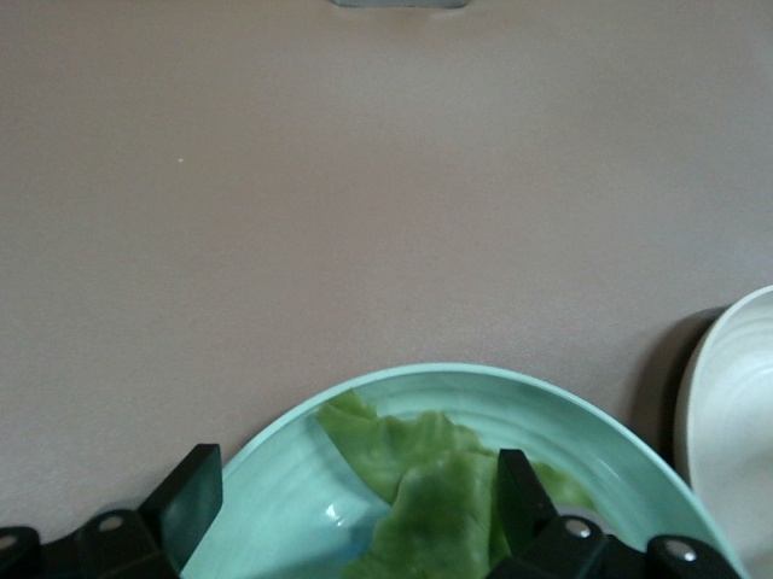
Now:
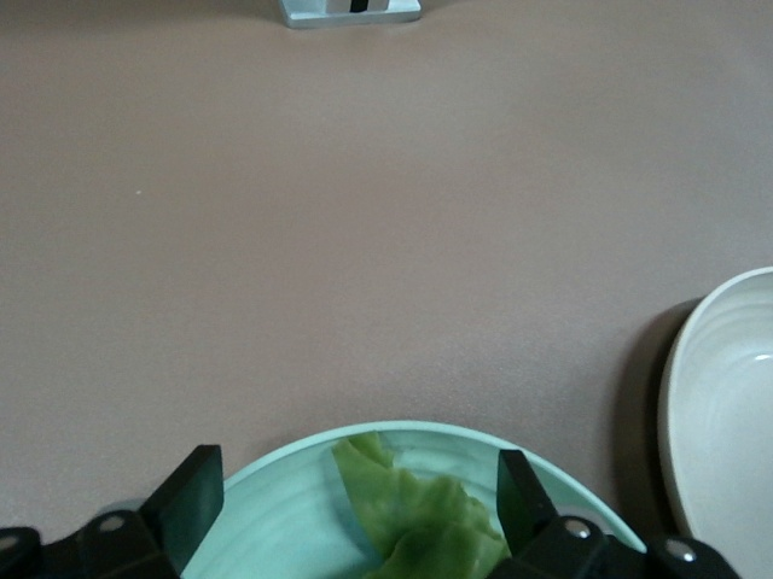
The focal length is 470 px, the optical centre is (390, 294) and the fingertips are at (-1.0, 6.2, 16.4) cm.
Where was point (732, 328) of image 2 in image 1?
[750, 339]
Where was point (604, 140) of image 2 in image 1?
[638, 143]
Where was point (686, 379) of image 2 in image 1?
[703, 385]
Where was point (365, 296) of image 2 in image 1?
[398, 281]
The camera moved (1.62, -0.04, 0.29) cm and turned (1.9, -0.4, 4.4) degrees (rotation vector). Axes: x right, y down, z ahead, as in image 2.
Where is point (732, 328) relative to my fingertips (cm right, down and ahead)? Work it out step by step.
In image 1: (750, 339)
Lens distortion: small
Corrected for the turn = (750, 339) rotated by (-1.9, 0.4, -4.4) degrees = (759, 327)
Disparity in x = 759 - 732 = 27 px
Pixels from centre = 759 - 390 = 369 px
Depth = (focal length * move right - pixels from centre * move ahead) / disparity = (470 * 1.62 - 369 * 0.29) / 27 = (761.4 - 107.01) / 27 = 654.39 / 27 = 24.2 cm
Right of the camera ≈ 17.9 cm
Down from the camera ≈ 1.8 cm
From the fingertips = (right, down, depth) - fingertips = (17.9, 1.8, 24.2) - (-1.0, 6.2, 16.4) = (18.9, -4.4, 7.8) cm
Between the fingers? no
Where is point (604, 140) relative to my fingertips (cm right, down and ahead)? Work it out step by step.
In image 1: (638, 143)
Lens distortion: small
Corrected for the turn = (638, 143) rotated by (-1.9, 0.4, -4.4) degrees = (628, 141)
Disparity in x = 628 - 604 = 24 px
Pixels from centre = 628 - 390 = 238 px
Depth = (focal length * move right - pixels from centre * move ahead) / disparity = (470 * 1.62 - 238 * 0.29) / 24 = (761.4 - 69.02) / 24 = 692.38 / 24 = 28.8 cm
Right of the camera ≈ 13.3 cm
Down from the camera ≈ -9.6 cm
From the fingertips = (right, down, depth) - fingertips = (13.3, -9.6, 28.8) - (-1.0, 6.2, 16.4) = (14.3, -15.8, 12.4) cm
Between the fingers? no
